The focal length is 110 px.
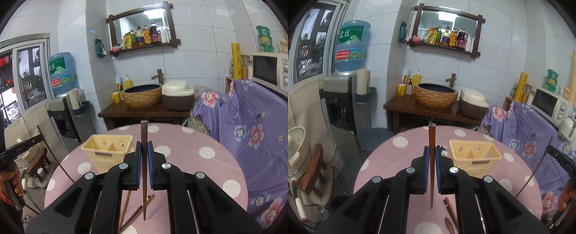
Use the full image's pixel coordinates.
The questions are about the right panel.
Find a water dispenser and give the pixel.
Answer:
(341, 100)

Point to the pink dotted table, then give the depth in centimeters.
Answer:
(399, 149), 43.3 centimeters

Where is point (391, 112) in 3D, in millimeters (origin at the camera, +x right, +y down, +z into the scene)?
(-375, -72, 954)

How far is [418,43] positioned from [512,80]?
118.7cm

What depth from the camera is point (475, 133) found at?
64.0 centimetres

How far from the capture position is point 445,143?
0.52m

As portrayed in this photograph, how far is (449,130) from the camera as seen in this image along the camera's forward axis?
62.9cm

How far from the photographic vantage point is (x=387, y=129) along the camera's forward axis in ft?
3.13

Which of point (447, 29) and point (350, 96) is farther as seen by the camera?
point (447, 29)

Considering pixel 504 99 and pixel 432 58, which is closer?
pixel 432 58

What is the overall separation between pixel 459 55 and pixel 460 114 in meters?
0.66

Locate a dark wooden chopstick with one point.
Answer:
(431, 138)

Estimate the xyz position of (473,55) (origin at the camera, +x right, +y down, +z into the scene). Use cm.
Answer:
(43.2, -68.2, 95.0)

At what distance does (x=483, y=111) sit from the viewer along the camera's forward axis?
77.4 centimetres

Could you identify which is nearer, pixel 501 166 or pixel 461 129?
pixel 501 166

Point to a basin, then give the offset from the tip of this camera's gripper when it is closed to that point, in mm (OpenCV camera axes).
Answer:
(435, 95), offset (26, -218, 652)

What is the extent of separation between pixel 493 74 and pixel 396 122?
3.834ft

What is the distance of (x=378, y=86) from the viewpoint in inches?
31.30

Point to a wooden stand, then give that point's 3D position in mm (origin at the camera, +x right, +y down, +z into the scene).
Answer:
[413,106], at (-144, -112, 851)

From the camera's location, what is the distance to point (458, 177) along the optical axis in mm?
66

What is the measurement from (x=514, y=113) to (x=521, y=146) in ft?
1.26

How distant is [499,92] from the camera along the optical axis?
1154mm

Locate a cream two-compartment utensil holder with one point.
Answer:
(475, 154)
